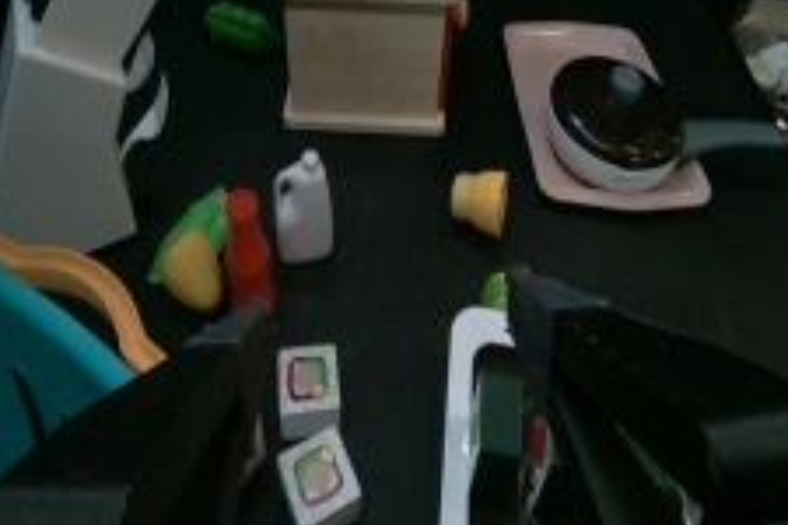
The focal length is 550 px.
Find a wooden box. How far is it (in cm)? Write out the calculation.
Location: (369, 12)
Endpoints: (287, 9), (448, 17)
Size in pixels = √((448 - 287)² + (17 - 9)²) = 161 px
Actual size ≈ 12.8 cm
Distance = focal length · actual size / size in pixels = 550 · 12.8 / 161 = 43.7 cm
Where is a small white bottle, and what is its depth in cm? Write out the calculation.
Location: (299, 208)
Endpoints: (274, 208), (330, 208)
Size in pixels = 330 - 274 = 56 px
Actual size ≈ 3.9 cm
Distance = focal length · actual size / size in pixels = 550 · 3.9 / 56 = 38.3 cm
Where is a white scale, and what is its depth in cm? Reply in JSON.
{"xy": [509, 488], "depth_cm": 26.9}
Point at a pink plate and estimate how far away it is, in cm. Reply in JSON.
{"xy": [534, 75], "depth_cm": 55.2}
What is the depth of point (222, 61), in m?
0.548
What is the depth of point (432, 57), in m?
0.458
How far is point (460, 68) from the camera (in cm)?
55.7
